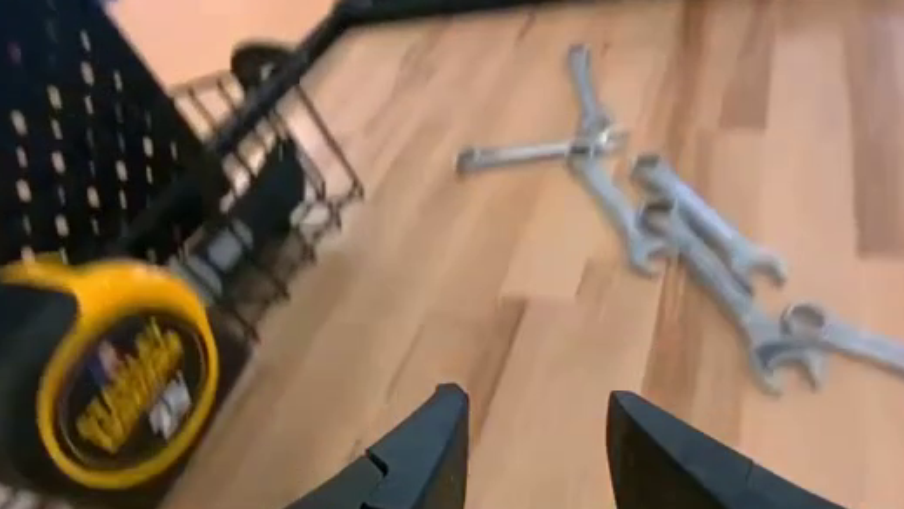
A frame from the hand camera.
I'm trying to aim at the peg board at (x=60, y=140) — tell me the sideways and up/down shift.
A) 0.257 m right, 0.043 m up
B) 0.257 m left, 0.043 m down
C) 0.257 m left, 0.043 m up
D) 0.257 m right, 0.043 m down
C
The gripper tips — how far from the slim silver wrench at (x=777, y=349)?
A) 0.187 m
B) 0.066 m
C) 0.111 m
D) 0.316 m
A
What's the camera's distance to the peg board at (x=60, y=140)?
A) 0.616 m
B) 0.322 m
B
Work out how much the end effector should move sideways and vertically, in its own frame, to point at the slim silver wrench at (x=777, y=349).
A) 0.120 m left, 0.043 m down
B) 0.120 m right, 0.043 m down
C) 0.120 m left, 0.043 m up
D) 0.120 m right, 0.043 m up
B
